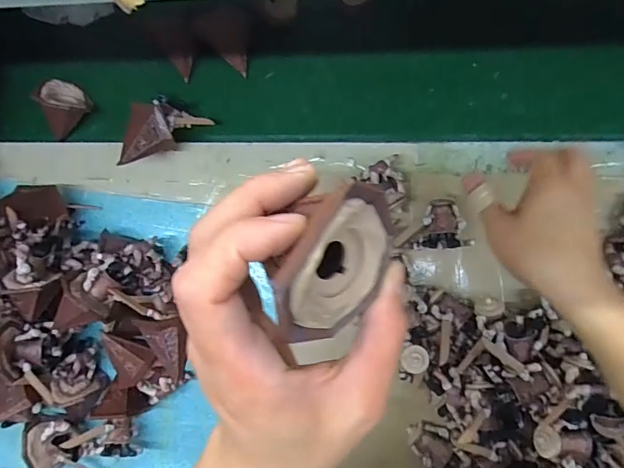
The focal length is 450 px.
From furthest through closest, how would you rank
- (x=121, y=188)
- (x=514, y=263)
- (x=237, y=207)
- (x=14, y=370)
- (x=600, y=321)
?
(x=121, y=188), (x=14, y=370), (x=514, y=263), (x=600, y=321), (x=237, y=207)

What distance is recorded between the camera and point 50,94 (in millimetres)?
556

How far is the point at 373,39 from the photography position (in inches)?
20.26

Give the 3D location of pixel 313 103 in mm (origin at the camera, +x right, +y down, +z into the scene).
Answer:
(2, -155, 537)

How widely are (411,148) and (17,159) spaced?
515 millimetres

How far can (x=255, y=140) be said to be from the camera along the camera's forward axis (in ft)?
1.82

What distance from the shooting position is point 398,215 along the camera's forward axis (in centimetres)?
49.7

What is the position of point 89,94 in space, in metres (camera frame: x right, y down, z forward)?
(-0.290, -0.181, 0.590)

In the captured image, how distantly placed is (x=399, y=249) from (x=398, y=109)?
0.16 m

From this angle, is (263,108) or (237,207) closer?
(237,207)

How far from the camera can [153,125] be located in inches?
20.18

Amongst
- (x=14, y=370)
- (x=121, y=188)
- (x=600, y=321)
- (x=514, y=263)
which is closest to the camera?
(x=600, y=321)

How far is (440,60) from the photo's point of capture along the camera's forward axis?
505mm

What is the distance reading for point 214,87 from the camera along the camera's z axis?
1.819 feet

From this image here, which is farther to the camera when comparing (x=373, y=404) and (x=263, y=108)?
(x=263, y=108)

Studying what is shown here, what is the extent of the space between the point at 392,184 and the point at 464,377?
21.3 centimetres

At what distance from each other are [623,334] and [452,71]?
1.112 feet

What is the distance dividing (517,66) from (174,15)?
39.4 cm

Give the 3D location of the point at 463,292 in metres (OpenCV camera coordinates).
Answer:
(0.167, 0.065, 0.500)

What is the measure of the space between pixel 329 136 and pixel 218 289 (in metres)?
0.42

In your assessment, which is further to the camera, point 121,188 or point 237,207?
point 121,188

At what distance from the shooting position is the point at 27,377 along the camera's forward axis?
489 mm

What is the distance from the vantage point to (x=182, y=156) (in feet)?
1.82
